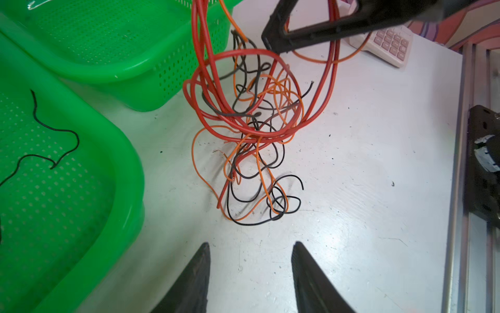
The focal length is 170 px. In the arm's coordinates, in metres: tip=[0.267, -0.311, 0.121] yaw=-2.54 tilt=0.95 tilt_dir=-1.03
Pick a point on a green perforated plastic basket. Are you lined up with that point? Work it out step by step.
Green perforated plastic basket: pixel (115, 44)
Going straight down, the gripper lands at: (241, 253)
Error right in the image ≈ -0.215 m
Error up in the image ≈ 0.289 m
Image right, in the arm's axes = (cos(yaw), sin(yaw)) = (cos(-2.54), sin(-2.54)) = (-0.824, -0.566)
Image up, in the arm's axes = (-sin(yaw), cos(yaw)) = (0.566, -0.824)
Move = error right · image right + error up · image up = -0.215 · (-0.824, -0.566) + 0.289 · (0.566, -0.824) = (0.341, -0.116) m
Target = tip + move = (0.267, -0.311) + (0.341, -0.116) = (0.608, -0.427) m
Distance to move = √(0.341² + (-0.116)²) = 0.360 m
Lined up (within 0.02 m)? 0.360 ≥ 0.02, so no
